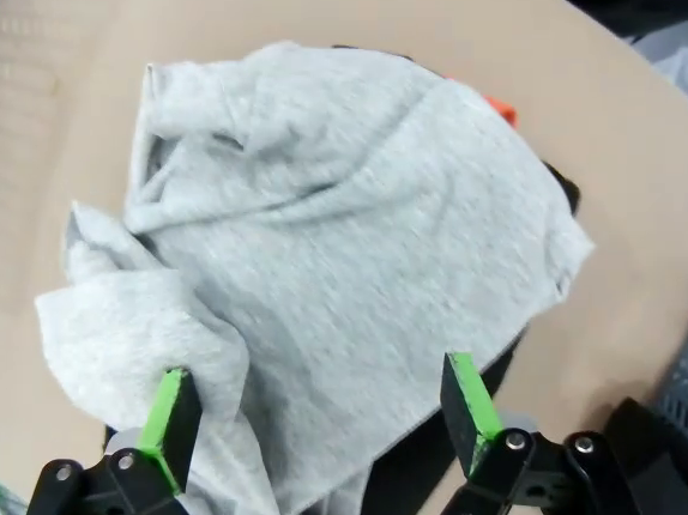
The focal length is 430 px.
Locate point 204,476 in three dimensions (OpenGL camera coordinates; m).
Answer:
(-0.054, -0.085, -0.149)

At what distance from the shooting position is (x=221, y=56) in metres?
0.234

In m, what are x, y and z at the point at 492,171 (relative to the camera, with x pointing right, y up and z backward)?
(0.050, 0.029, -0.138)

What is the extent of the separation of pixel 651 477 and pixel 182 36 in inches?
15.46

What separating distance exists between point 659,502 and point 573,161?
0.221 metres

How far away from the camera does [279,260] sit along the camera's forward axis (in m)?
0.150

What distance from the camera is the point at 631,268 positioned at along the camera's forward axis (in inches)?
10.12

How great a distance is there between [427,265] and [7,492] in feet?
2.526

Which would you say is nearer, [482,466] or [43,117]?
[482,466]

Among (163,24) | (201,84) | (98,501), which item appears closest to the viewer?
(98,501)

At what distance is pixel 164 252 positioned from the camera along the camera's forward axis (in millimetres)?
159

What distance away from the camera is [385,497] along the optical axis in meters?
0.192

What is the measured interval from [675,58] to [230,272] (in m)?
1.393

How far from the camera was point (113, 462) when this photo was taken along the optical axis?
86 millimetres

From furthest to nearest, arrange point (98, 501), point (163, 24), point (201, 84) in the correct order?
1. point (163, 24)
2. point (201, 84)
3. point (98, 501)

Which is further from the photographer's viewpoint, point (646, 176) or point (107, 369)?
point (646, 176)

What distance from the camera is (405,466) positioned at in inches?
7.36

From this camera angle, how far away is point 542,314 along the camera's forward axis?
0.866 feet

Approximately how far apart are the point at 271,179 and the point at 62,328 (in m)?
0.098

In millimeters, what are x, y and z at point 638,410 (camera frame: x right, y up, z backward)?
(208, -107, -244)

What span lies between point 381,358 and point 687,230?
0.267 meters

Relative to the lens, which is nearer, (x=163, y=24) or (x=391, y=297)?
(x=391, y=297)

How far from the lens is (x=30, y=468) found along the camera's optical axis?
12.03 inches
